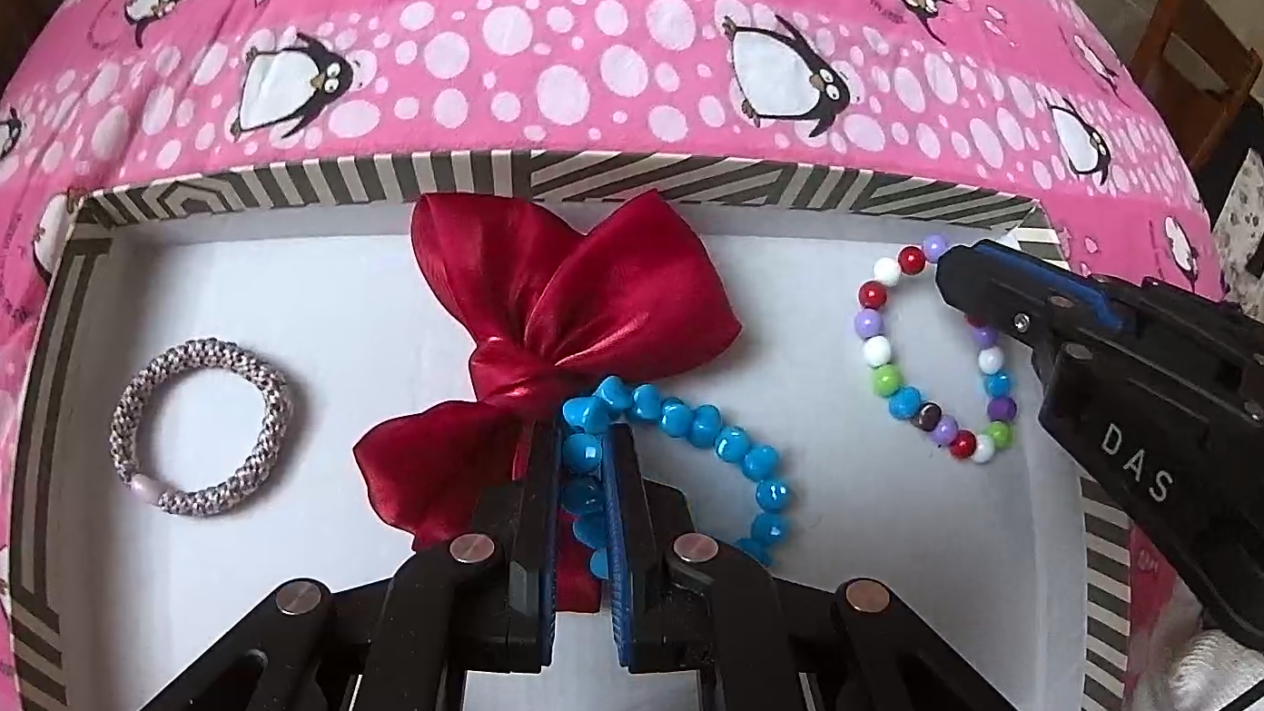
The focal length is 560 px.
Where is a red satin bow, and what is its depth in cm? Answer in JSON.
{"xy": [576, 316], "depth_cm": 13.7}
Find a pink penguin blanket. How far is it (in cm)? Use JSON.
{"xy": [585, 34], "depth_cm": 19.1}
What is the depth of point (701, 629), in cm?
6.5
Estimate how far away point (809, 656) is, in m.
0.06
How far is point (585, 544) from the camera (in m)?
0.12
